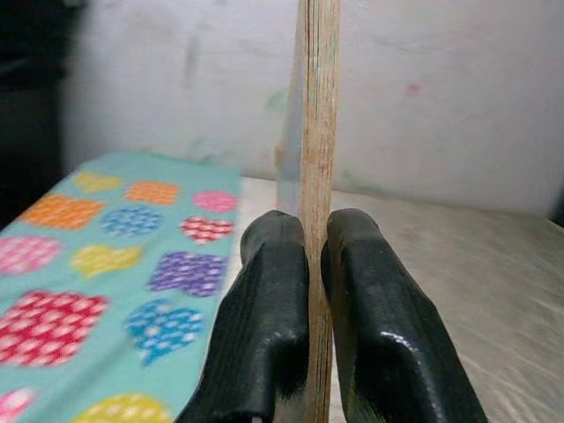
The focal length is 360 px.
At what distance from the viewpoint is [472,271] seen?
90.9 centimetres

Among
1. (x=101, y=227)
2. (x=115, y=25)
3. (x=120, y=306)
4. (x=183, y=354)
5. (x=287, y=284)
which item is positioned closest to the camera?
(x=287, y=284)

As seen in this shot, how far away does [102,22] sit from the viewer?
1031 millimetres

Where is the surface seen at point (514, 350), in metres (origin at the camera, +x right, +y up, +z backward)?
(0.433, -0.266, -0.673)

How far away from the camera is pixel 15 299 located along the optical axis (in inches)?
22.03

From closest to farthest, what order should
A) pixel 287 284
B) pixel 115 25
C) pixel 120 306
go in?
1. pixel 287 284
2. pixel 120 306
3. pixel 115 25

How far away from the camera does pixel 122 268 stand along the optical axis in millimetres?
674

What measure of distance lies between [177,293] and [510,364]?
606mm

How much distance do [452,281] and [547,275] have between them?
339 mm

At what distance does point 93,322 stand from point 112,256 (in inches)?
7.08

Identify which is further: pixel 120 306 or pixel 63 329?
pixel 120 306

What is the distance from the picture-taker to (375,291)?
0.064 meters

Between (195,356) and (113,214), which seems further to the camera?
(113,214)

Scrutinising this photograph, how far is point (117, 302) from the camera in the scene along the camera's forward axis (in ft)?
1.947

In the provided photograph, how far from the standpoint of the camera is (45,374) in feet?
1.507

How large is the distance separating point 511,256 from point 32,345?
1146 mm

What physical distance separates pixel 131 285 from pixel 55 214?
30.6 cm

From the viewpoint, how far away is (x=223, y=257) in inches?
30.36

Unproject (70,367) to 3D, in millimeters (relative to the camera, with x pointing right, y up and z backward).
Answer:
(-284, -211, -476)

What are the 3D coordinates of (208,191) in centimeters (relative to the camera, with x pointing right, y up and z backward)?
(-22.0, 5.0, -104.1)

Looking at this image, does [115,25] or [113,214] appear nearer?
[113,214]

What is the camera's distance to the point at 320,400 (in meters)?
0.088

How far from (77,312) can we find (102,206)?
1.182ft
